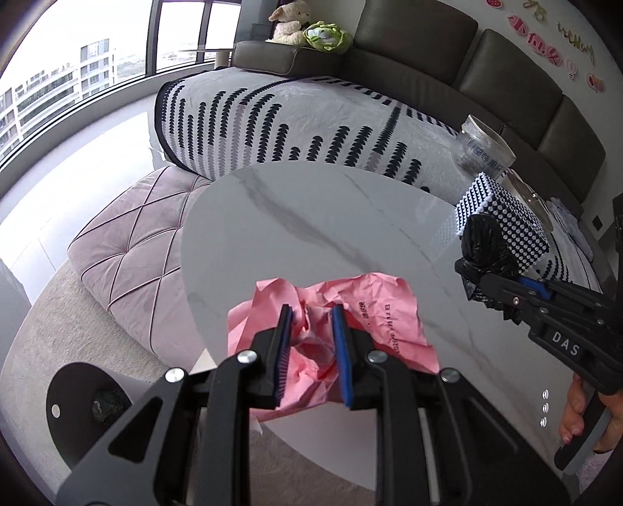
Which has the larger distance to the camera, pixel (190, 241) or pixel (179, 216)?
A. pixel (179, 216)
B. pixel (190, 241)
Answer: A
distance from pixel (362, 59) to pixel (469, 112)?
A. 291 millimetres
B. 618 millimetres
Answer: B
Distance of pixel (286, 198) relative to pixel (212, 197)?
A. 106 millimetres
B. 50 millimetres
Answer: A
